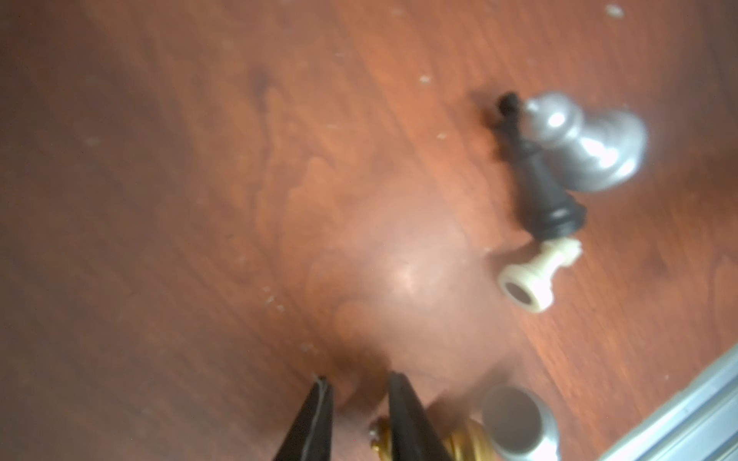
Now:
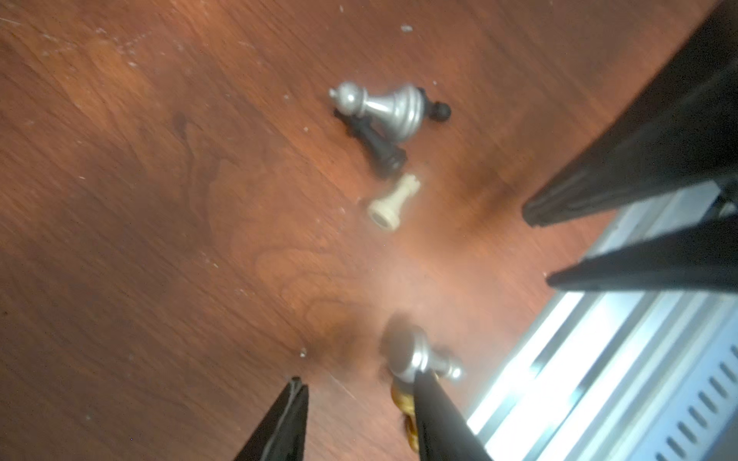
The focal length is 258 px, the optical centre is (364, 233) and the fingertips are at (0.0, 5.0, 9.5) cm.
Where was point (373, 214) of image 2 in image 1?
[507, 283]
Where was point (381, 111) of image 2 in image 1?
[584, 149]
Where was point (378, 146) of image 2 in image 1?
[547, 191]
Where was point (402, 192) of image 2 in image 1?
[556, 259]
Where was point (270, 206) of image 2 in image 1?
[369, 240]
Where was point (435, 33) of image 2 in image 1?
[650, 31]
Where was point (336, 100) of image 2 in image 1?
[532, 117]
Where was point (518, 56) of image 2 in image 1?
out of view
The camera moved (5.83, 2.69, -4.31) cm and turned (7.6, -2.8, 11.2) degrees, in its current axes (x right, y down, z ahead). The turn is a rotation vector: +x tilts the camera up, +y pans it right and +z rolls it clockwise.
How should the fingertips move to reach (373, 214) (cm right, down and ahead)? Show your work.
Match in image 1: (507, 283)
Lens distortion: small
Corrected for the turn = (507, 283) rotated by (-7.6, 2.8, -11.2) degrees = (539, 289)
Disparity in x = 539 − 373 = 166 px
Pixels from centre = 539 − 364 = 175 px
Depth = (focal length × move right − pixels from centre × move ahead) ÷ disparity = (258 × 5.83 − 175 × (-4.31)) ÷ 166 = (1504.14 − (-754.25)) ÷ 166 = 2258.39 ÷ 166 = 13.6 cm
Right of the camera = (x − centre x) × depth ÷ focal length = (373 − 364) × 13.6 ÷ 258 = 0.5 cm
Down from the camera = (y − centre y) × depth ÷ focal length = (214 − 233) × 13.6 ÷ 258 = -1.0 cm
From the fingertips = (right, down, depth) − fingertips = (0.5, -1.0, 13.6) − (0.0, 5.0, 9.5) = (0.5, -6.0, 4.1) cm
Is that point where the fingertips would close? no
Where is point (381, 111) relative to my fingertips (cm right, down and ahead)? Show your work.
Match in image 1: (584, 149)
Lens distortion: small
Corrected for the turn = (584, 149) rotated by (-7.6, 2.8, -11.2) degrees = (578, 141)
Disparity in x = 578 − 381 = 197 px
Pixels from centre = 578 − 364 = 214 px
Depth = (focal length × move right − pixels from centre × move ahead) ÷ disparity = (258 × 5.83 − 214 × (-4.31)) ÷ 197 = (1504.14 − (-922.34)) ÷ 197 = 2426.48 ÷ 197 = 12.3 cm
Right of the camera ≈ 0.8 cm
Down from the camera ≈ -5.5 cm
From the fingertips = (right, down, depth) − fingertips = (0.8, -5.5, 12.3) − (0.0, 5.0, 9.5) = (0.8, -10.5, 2.8) cm
Is that point where the fingertips would close? no
